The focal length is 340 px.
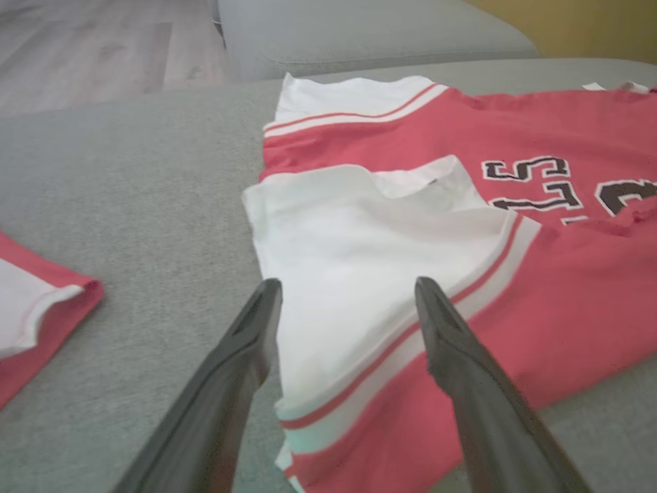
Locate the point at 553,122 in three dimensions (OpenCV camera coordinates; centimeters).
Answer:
(18.4, -10.2, 26.5)

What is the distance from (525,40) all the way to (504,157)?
599 millimetres

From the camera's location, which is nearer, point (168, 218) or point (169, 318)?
point (169, 318)

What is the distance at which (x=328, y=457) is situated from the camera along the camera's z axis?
10.7 centimetres

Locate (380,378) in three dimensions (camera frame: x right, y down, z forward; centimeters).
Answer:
(1.9, 4.9, 12.1)

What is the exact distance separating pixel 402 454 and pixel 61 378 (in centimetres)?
13.7

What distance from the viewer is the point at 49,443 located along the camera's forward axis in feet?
0.395

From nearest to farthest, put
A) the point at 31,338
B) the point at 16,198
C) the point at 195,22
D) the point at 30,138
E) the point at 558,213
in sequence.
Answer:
the point at 31,338, the point at 558,213, the point at 16,198, the point at 30,138, the point at 195,22

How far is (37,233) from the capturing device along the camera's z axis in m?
0.189

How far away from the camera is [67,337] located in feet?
0.480

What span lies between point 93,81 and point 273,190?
61.94 inches

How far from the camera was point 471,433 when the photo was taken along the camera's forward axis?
0.209ft

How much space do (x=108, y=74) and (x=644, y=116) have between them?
1686mm

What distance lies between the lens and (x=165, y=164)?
232 millimetres

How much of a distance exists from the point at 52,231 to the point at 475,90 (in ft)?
1.166

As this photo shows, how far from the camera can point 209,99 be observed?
316mm

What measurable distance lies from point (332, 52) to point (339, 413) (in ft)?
1.836

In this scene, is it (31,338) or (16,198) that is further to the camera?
(16,198)

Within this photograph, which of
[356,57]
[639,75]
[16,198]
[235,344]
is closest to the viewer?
[235,344]

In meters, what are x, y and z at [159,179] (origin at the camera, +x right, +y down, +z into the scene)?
(-0.108, -0.043, 0.221)

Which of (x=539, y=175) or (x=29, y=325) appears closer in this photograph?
(x=29, y=325)

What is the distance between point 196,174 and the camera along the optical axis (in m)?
0.224

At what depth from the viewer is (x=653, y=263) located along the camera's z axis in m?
0.163
